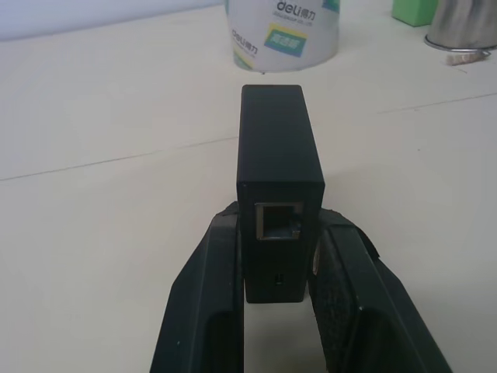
To fit around the small black box, the fingers should spread 2.0 cm.
In real life, the small black box is about 7.0 cm long.
